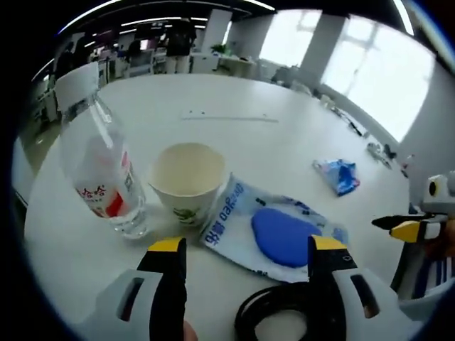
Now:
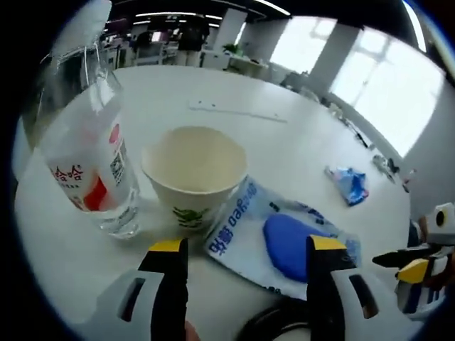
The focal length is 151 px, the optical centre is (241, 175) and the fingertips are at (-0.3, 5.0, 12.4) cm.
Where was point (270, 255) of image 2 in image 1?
[258, 244]
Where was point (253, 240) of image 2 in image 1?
[242, 232]
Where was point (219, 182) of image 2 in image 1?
[206, 185]
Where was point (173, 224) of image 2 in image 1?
[174, 222]
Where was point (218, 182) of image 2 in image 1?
[206, 185]
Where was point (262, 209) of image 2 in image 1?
[249, 205]
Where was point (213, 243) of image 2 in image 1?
[208, 235]
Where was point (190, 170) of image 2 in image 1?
[185, 178]
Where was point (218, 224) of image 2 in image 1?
[211, 219]
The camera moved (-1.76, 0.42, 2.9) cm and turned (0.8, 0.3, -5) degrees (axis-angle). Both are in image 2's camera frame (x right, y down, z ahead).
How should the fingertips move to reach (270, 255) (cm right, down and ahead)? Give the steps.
In image 1: (258, 244)
Lens distortion: too large to triangulate
Estimated depth ≈ 13.6 cm
Right of the camera ≈ 2.9 cm
Down from the camera ≈ 8.1 cm
Offset = (right, down, depth) − fingertips = (2.9, 8.1, 13.6) − (-0.3, 5.0, 12.4) = (3.2, 3.1, 1.2) cm
Between the fingers? no
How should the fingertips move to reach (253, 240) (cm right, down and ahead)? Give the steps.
In image 1: (242, 232)
Lens distortion: small
Corrected for the turn = (242, 232) rotated by (-0.8, -0.3, 5) degrees = (236, 234)
Parallax in x = 236 − 253 = -17 px
Pixels from centre = 236 − 241 = -5 px
Depth = (focal length × move right − pixels from centre × move ahead) ÷ parallax = (151 × (-1.76) − (-5) × 2.9) ÷ (-17) = (-265.76 − (-14.5)) ÷ (-17) = -251.26 ÷ (-17) = 14.8 cm
Right of the camera ≈ 1.2 cm
Down from the camera ≈ 6.8 cm
Offset = (right, down, depth) − fingertips = (1.2, 6.8, 14.8) − (-0.3, 5.0, 12.4) = (1.5, 1.8, 2.4) cm
Between the fingers? no
